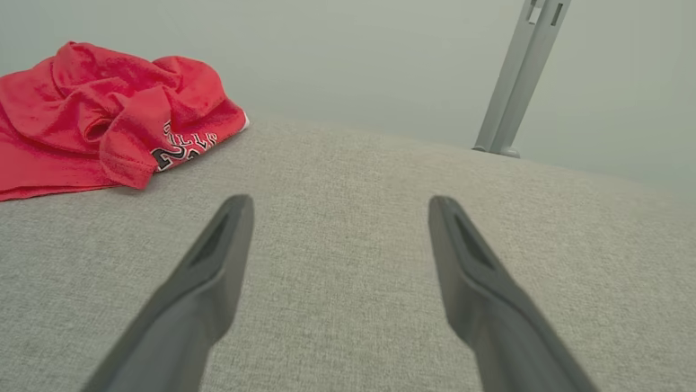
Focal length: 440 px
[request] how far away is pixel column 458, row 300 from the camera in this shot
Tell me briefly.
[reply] Around 0.086 metres.
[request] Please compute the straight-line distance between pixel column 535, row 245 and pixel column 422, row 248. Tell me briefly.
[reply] Looks like 0.091 metres.
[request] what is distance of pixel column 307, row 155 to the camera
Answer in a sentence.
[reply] Pixel column 307, row 155 sits about 0.393 metres away.
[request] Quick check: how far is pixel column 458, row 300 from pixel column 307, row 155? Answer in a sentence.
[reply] The distance is about 0.318 metres.
